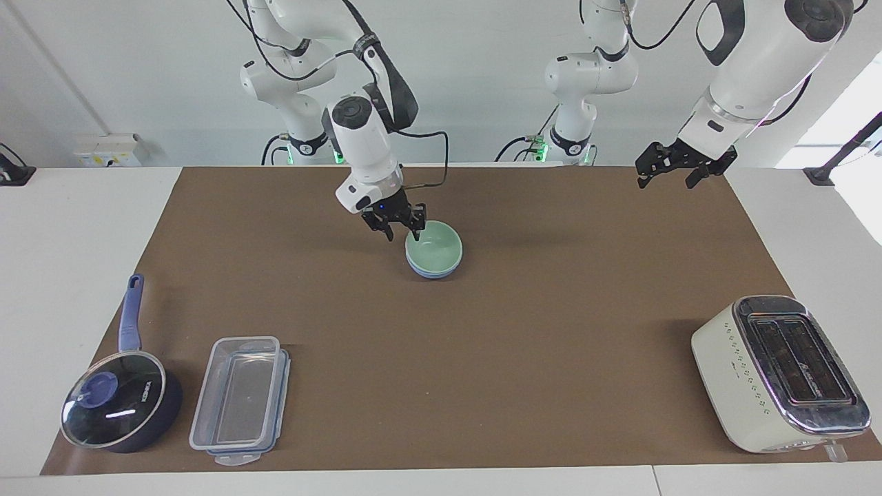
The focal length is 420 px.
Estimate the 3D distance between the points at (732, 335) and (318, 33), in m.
0.959
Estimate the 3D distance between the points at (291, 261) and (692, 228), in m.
1.052
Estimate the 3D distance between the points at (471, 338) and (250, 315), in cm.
50.1
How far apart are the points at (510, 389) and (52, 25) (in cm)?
193.4
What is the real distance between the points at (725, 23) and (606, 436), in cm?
71.4
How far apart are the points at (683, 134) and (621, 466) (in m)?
0.599
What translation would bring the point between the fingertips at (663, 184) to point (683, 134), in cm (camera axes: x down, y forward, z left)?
-4.3, -18.5, 7.0
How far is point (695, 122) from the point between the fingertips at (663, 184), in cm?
20.8
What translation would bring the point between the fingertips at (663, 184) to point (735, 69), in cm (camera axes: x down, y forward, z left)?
-11.4, -23.5, 3.1
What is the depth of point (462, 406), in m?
0.854
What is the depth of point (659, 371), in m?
0.899
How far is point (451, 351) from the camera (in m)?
0.917
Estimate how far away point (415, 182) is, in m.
1.208
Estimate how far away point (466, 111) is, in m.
1.849
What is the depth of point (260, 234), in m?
1.087
